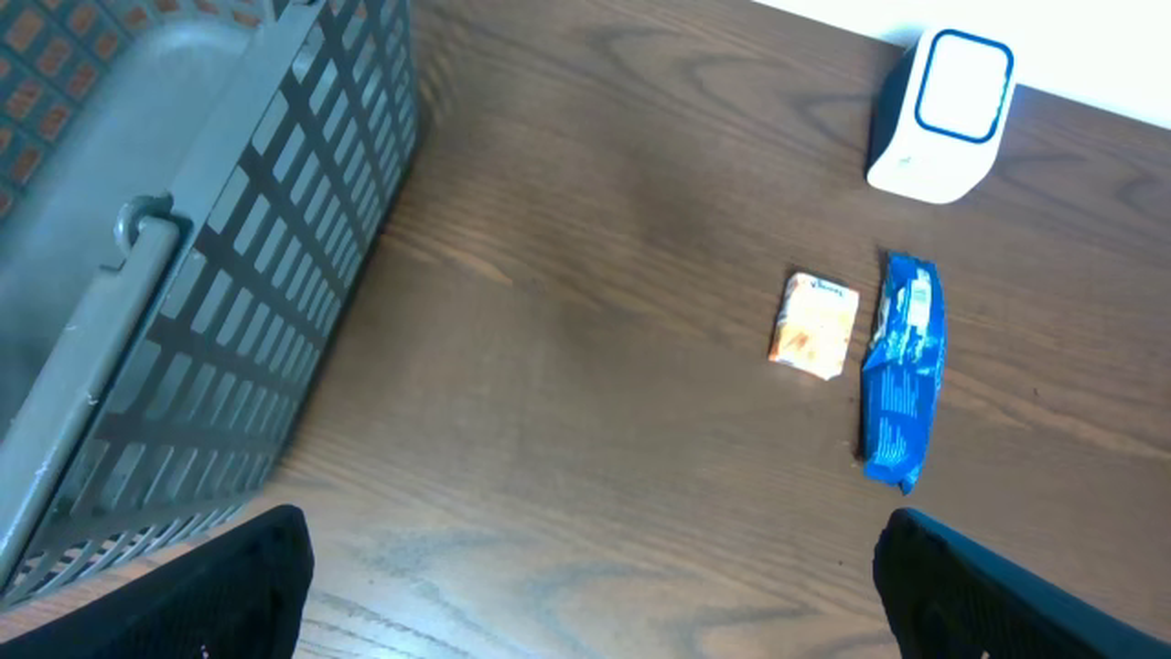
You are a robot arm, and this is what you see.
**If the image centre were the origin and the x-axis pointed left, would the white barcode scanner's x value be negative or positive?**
negative

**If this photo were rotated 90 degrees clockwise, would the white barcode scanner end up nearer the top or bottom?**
bottom

